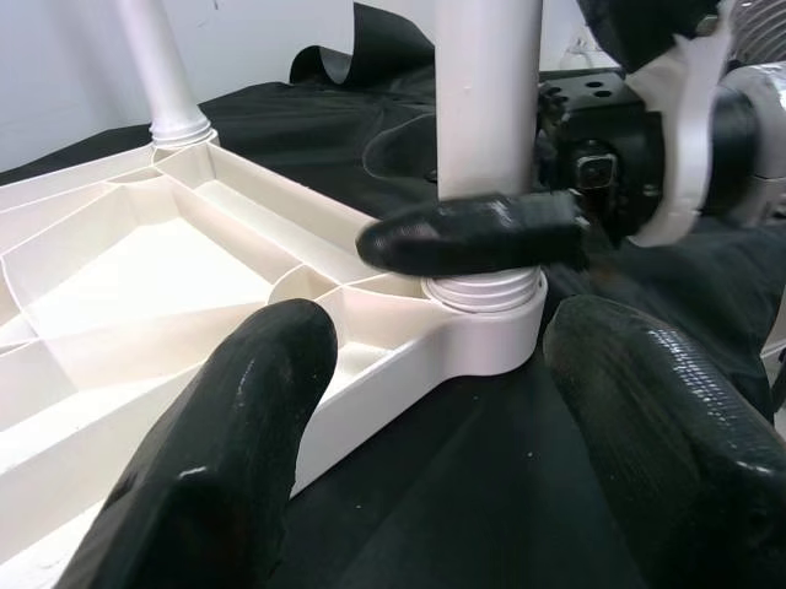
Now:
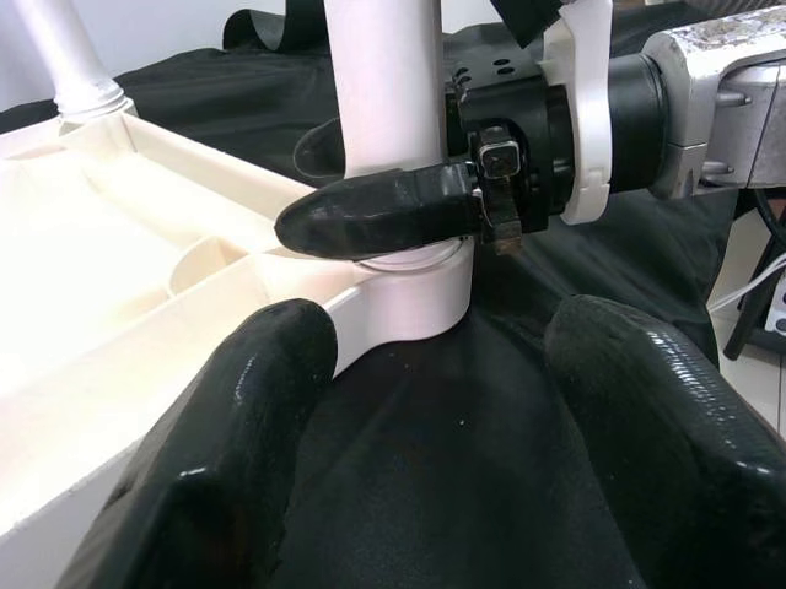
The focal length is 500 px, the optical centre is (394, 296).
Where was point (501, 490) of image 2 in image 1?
[567, 521]
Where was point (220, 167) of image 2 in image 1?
[301, 201]
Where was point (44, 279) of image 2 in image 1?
[140, 294]
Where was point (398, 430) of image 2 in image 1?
[470, 458]
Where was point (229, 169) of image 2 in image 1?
[310, 204]
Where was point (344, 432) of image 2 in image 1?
[420, 456]
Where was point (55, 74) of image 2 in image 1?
[154, 101]
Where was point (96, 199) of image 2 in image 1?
[182, 222]
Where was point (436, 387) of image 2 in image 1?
[504, 420]
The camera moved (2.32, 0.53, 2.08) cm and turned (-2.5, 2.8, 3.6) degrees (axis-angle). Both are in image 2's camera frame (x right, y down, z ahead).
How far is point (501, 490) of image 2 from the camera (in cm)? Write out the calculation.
Match in image 1: (567, 521)
Lens distortion: small
Corrected for the turn = (567, 521) rotated by (2.5, -2.8, -3.6) degrees = (550, 482)
Shift in x = 550 - 501 = 49 px
Pixels from centre = 550 - 394 = 156 px
Depth = (focal length * move right - pixels from centre * move ahead) / shift = (500 * 2.32 - 156 * 2.08) / 49 = (1160 - 324.48) / 49 = 835.52 / 49 = 17.1 cm
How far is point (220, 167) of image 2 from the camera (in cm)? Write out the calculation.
Match in image 1: (301, 201)
Lens distortion: small
Corrected for the turn = (301, 201) rotated by (2.5, -2.8, -3.6) degrees = (268, 184)
Shift in x = 268 - 220 = 48 px
Pixels from centre = 268 - 394 = -126 px
Depth = (focal length * move right - pixels from centre * move ahead) / shift = (500 * 2.32 - (-126) * 2.08) / 48 = (1160 - (-262.08)) / 48 = 1422.08 / 48 = 29.6 cm
